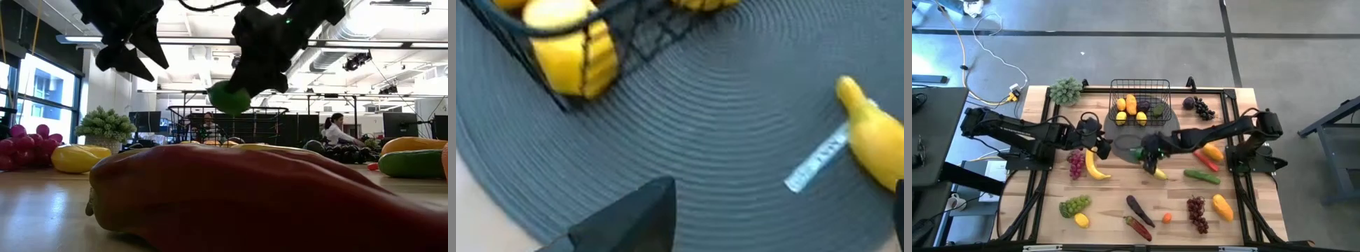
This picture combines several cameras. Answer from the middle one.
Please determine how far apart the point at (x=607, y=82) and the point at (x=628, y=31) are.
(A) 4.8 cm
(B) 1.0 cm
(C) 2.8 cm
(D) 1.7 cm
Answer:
A
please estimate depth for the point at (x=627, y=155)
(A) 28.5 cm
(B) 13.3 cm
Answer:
A
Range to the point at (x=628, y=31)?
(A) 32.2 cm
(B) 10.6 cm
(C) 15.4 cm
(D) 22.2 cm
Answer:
A
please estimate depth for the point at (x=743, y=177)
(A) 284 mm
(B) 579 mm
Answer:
A
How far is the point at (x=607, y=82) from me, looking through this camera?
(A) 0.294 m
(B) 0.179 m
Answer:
A
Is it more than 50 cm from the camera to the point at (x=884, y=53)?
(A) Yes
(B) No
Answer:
B
